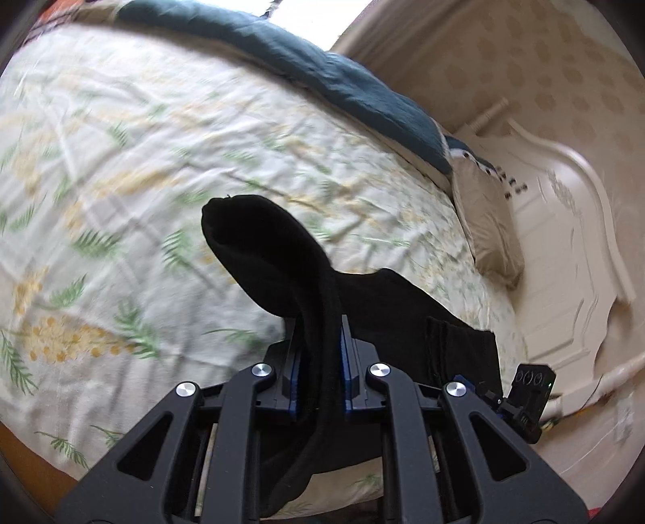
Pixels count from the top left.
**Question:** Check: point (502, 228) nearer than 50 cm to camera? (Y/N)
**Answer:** N

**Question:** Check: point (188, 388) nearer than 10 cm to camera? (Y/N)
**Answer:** Y

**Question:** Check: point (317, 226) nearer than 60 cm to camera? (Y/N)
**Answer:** Y

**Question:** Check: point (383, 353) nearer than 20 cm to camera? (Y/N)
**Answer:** N

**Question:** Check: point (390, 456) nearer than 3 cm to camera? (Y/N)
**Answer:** N

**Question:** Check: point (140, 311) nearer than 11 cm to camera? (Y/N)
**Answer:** N

